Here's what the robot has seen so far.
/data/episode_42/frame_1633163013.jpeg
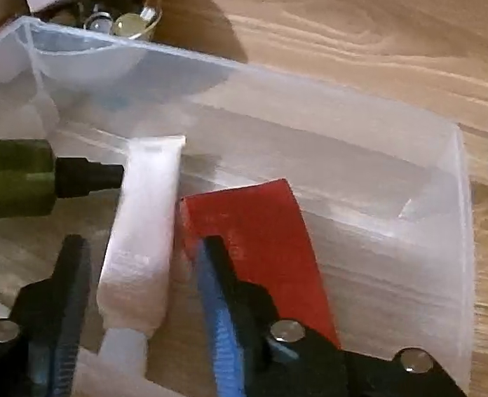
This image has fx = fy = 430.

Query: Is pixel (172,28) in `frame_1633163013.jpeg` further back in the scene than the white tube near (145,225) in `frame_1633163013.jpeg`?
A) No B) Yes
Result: B
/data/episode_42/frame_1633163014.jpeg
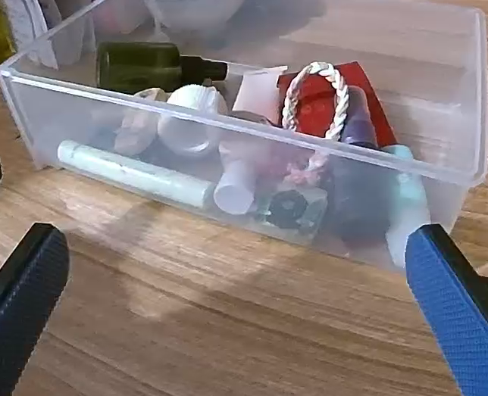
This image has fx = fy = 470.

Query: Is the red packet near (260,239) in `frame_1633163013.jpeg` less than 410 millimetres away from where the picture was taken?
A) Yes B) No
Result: A
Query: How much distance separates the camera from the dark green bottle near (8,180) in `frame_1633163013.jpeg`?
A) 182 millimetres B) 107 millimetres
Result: A
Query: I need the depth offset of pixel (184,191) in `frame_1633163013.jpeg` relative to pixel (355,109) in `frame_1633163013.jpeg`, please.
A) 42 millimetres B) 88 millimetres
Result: A
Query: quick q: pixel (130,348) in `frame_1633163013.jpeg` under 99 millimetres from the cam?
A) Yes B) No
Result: B
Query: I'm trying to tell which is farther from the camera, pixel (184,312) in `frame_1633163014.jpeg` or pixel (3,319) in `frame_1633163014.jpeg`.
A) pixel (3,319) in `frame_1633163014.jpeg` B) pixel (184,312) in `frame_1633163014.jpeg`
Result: B
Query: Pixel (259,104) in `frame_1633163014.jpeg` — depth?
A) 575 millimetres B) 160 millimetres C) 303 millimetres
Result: C
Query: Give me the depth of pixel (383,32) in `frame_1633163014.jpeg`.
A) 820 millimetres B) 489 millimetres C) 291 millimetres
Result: C
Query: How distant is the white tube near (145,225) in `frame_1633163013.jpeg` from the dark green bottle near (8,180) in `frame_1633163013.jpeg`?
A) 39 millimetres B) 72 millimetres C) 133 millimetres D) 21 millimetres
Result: B
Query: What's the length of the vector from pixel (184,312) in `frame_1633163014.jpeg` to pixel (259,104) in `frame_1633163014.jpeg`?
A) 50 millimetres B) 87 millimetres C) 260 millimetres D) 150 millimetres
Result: D
